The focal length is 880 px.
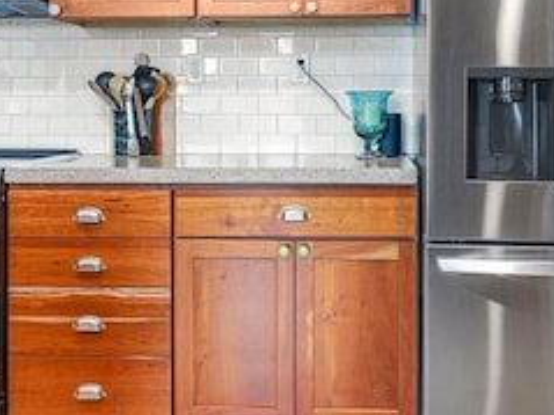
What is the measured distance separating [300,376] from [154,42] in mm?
1440

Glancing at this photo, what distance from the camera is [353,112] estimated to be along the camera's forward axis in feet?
10.4

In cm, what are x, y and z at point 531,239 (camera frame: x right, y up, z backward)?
(74, -9, -252)

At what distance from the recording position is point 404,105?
3365mm

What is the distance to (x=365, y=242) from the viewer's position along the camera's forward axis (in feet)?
9.03

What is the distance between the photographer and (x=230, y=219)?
2.79 m

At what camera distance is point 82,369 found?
288 centimetres

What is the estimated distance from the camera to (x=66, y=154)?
11.2 ft

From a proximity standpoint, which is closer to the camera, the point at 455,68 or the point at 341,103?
the point at 455,68

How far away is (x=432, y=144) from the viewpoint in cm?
253

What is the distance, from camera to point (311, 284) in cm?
277

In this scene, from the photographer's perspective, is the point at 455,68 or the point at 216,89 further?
the point at 216,89

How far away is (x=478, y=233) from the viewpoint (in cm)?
254

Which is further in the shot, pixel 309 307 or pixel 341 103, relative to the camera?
pixel 341 103

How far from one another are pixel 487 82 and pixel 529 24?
20cm

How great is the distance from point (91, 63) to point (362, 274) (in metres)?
1.45

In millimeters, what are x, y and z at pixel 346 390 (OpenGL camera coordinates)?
(222, -570, -2805)

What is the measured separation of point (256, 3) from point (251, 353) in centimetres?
119

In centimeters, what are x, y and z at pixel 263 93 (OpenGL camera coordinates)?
(-5, 45, -341)

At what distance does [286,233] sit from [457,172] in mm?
578

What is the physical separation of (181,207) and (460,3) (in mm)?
1065
